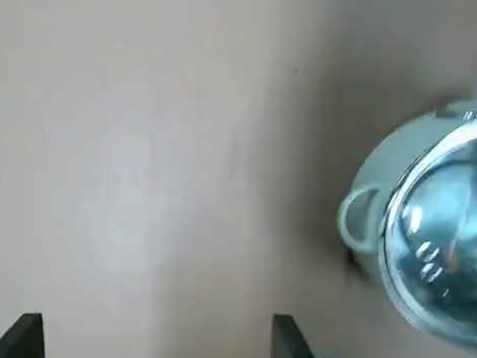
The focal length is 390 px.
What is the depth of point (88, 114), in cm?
54.7
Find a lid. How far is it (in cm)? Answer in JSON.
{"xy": [440, 255], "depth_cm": 47.2}
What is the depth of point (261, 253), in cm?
54.5
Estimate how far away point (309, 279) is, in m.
0.54
